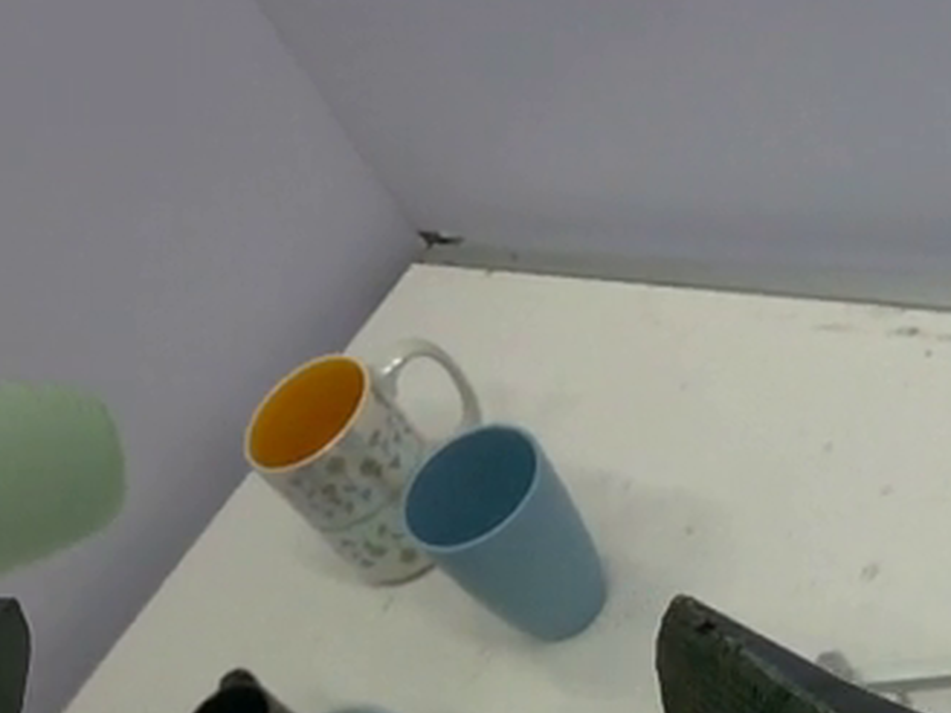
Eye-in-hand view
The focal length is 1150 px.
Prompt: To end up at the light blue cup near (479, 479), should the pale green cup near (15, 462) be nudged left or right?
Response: right

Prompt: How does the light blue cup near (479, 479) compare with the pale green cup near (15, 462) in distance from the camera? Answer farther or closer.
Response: farther

